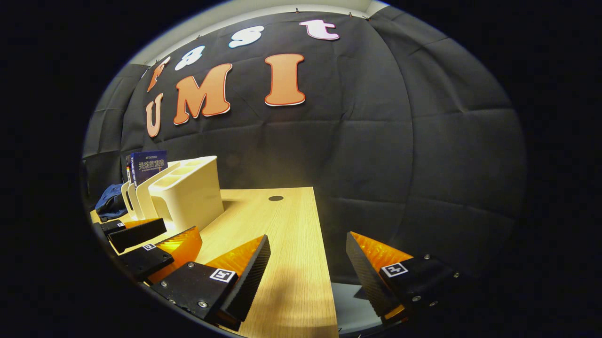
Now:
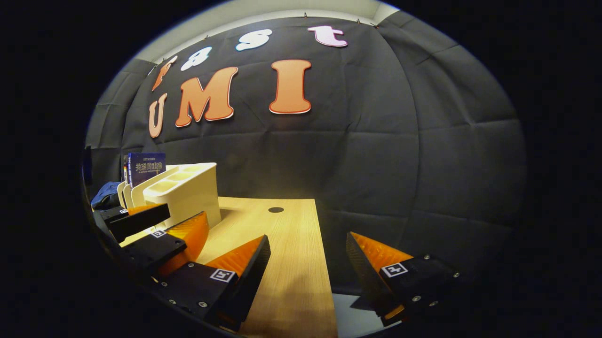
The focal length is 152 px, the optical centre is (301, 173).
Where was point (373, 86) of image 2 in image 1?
[366, 76]
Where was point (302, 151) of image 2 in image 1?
[299, 141]
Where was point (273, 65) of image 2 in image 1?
[266, 59]
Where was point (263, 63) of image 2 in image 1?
[256, 58]
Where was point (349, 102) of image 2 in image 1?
[342, 92]
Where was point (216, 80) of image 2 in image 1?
[211, 77]
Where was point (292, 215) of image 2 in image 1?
[291, 203]
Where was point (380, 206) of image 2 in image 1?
[377, 193]
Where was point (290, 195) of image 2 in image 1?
[289, 184]
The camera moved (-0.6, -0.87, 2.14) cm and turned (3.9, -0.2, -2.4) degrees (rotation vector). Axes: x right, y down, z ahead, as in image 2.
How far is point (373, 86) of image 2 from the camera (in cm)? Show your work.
Match in image 1: (366, 76)
Lens distortion: too large to triangulate
Depth ~ 49.7 cm
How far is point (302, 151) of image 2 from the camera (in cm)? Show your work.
Match in image 1: (299, 141)
Lens distortion: small
Corrected for the turn = (299, 141) rotated by (-3.9, 0.2, 2.4) degrees = (301, 152)
Disparity in x = 301 - 302 = -1 px, too small to triangulate
Depth ~ 59.5 cm
